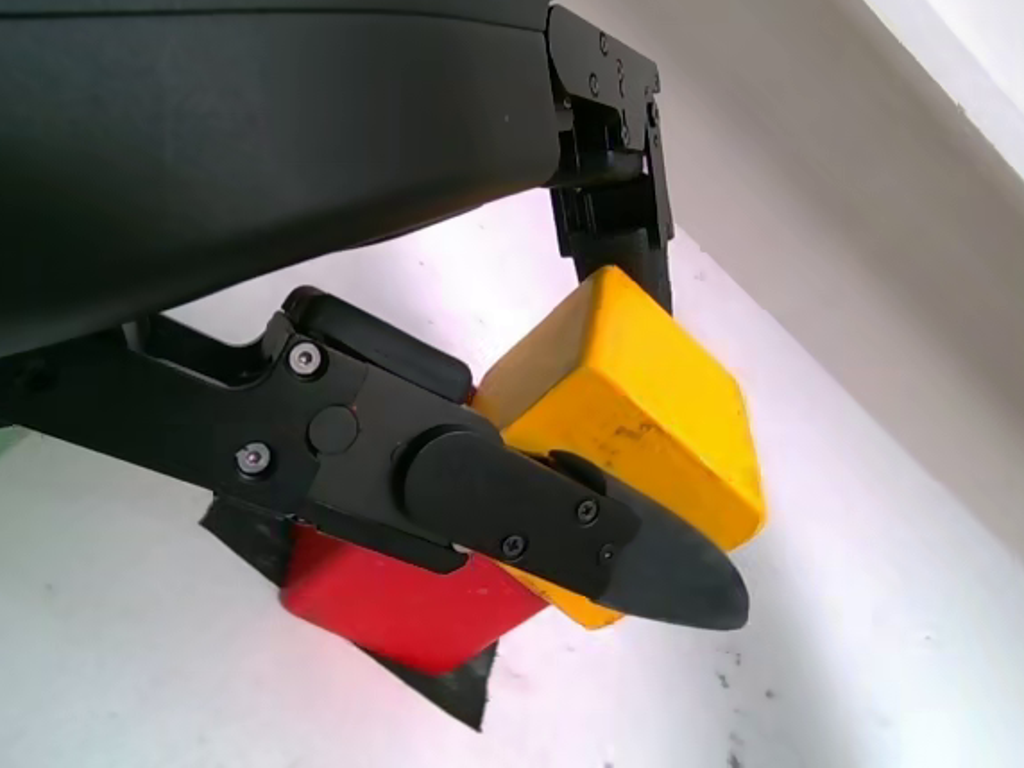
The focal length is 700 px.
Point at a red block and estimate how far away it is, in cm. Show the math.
Location: (425, 620)
Endpoints: (286, 586), (515, 625)
Span in the image = √((515 - 286)² + (625 - 586)²) = 232 px
Real span ≈ 4.8 cm
Distance from the camera = focal length × real span / span in the image = 700 × 4.8 / 232 = 14.5 cm
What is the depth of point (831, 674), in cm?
27.1
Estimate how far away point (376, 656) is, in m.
0.15
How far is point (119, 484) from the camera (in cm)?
13.9
